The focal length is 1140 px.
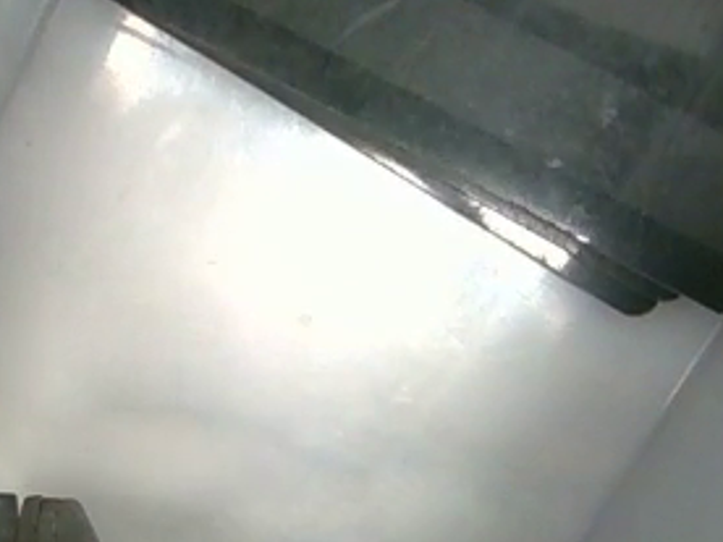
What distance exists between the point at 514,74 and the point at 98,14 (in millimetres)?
54

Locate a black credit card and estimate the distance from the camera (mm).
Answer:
(546, 30), 156 mm

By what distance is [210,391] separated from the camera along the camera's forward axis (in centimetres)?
15.8

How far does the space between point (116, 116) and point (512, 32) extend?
5.1cm

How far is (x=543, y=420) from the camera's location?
165mm

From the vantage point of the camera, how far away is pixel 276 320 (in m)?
0.16

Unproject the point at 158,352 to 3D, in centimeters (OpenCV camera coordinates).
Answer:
(-2.8, 1.1, 15.6)

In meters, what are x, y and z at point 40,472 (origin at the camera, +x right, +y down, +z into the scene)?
(-0.045, 0.029, 0.156)

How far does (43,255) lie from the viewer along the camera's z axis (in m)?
0.15

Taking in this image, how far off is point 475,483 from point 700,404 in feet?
0.10

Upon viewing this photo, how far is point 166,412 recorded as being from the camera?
157 mm

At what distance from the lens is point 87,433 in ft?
0.51

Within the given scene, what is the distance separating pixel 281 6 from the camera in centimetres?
15.1

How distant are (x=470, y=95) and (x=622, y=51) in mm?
19

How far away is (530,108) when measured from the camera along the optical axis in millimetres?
158
